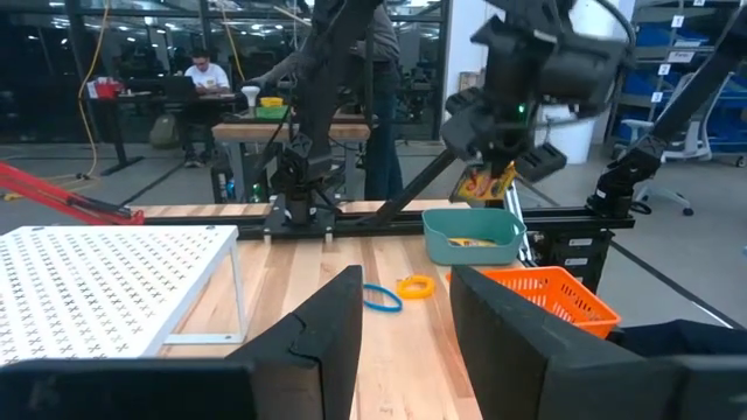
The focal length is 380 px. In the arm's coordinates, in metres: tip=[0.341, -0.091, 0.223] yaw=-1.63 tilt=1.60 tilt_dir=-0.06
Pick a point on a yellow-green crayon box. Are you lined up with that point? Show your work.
Yellow-green crayon box: pixel (483, 184)
Where the gripper would land if lowered vertically: below the picture
Gap right in the picture ~ 0.132 m
Gap up in the picture ~ 0.380 m
Picture right, in the arm's axes = (cos(yaw), sin(yaw)) = (cos(-1.63), sin(-1.63)) = (-0.059, -0.998)
Picture up, in the arm's axes = (-sin(yaw), cos(yaw)) = (0.998, -0.059)
Move = gap right * picture right + gap up * picture up = 0.132 * (-0.059, -0.998) + 0.380 * (0.998, -0.059) = (0.371, -0.154) m
New position = tip + move = (0.341, -0.091) + (0.371, -0.154) = (0.712, -0.245) m
Length of the move = sqrt(0.371**2 + (-0.154)**2) = 0.402 m
Lined up (within 0.02 m)? 0.402 >= 0.02, so no
